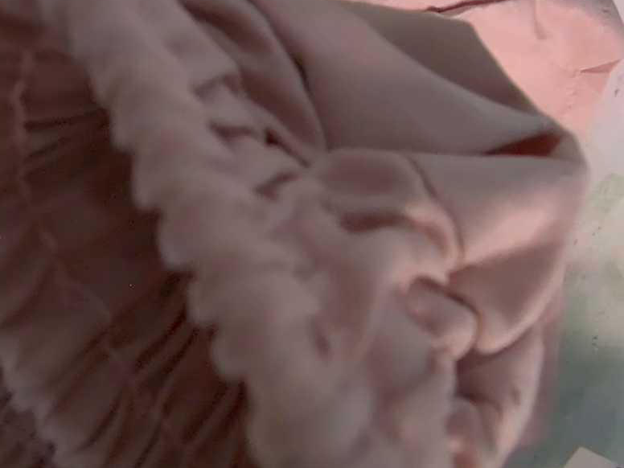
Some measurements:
Distance from pixel (580, 55) to pixel (522, 8) (cm)? No need to be exact. Number only.
Answer: 6
depth of pixel (580, 55)
Measure in cm. No need to be exact. Number only.
Answer: 37
Say which is more distant from the camera: pixel (522, 8) or pixel (615, 442).
Answer: pixel (615, 442)
Estimate depth: pixel (585, 23). Measure in cm. No need to be exact. Number only.
Answer: 36
Estimate the real-world distance between pixel (585, 23) and pixel (615, 442). Measure in cm. No need to be exact. Number only.
Answer: 37
